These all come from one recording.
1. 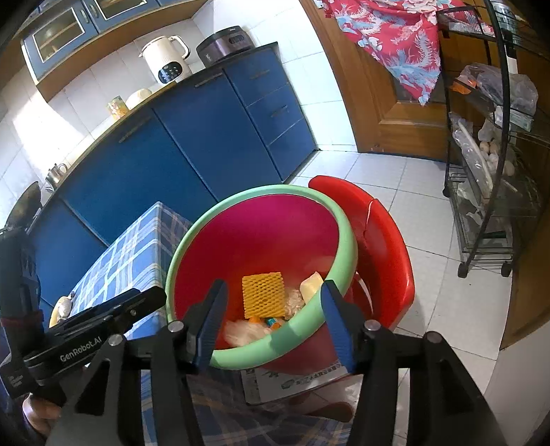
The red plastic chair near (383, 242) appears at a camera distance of 23.9 cm.
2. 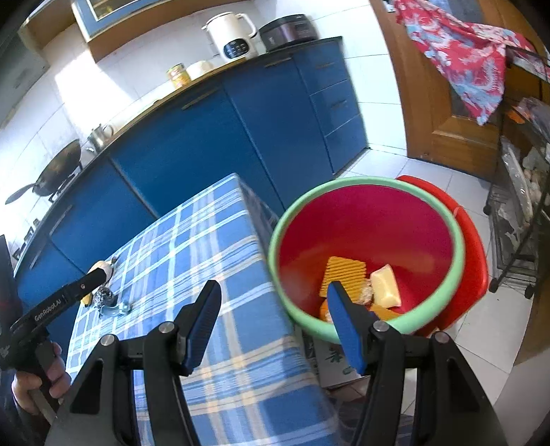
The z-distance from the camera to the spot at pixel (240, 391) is 14.6 cm.
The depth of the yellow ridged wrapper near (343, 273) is 38.8 cm.
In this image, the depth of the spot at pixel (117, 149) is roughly 53.5 cm.
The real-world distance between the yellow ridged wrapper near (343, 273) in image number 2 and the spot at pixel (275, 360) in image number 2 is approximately 26.4 cm.
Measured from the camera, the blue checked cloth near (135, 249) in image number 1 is 33.4 cm away.
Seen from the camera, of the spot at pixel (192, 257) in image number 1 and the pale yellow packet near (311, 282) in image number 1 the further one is the pale yellow packet near (311, 282) in image number 1.
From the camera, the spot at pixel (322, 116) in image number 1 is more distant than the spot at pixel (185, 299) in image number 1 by 90.1 cm.
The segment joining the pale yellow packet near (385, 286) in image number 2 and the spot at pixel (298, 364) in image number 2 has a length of 30.9 cm.
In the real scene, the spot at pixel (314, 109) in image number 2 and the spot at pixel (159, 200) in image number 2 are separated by 81.2 cm, point to point.
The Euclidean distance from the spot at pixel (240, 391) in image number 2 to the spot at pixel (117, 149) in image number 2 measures 72.7 cm.
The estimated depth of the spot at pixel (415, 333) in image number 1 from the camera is 48.1 cm.
